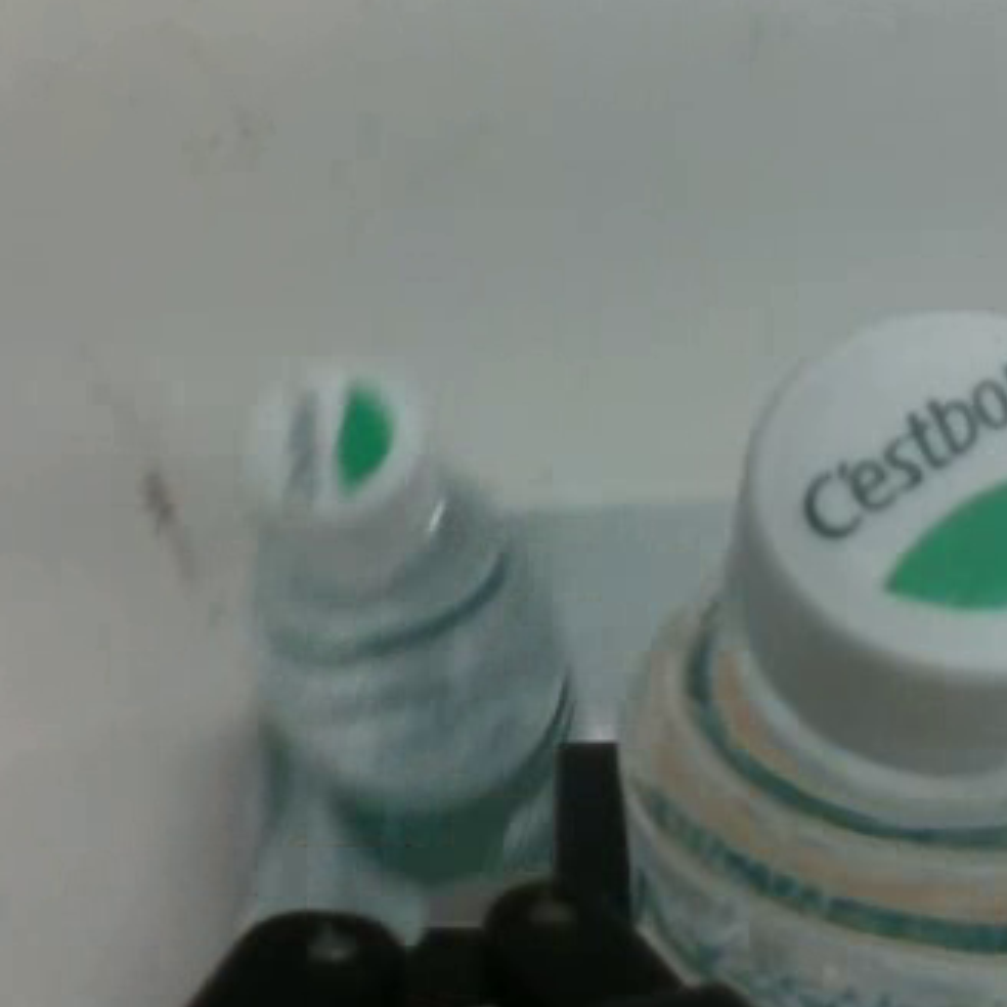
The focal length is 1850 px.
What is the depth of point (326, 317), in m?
0.552
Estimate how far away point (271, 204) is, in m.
0.576
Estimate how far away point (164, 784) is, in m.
0.484
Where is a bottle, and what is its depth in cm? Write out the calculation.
Pixel: (412, 664)
Opposite edges: (260, 654), (561, 652)
Apparent size = √((561 - 260)² + (654 - 652)²) = 301 px
Real size ≈ 5.8 cm
Distance from the camera = focal length × real size / apparent size = 1850 × 5.8 / 301 = 35.6 cm
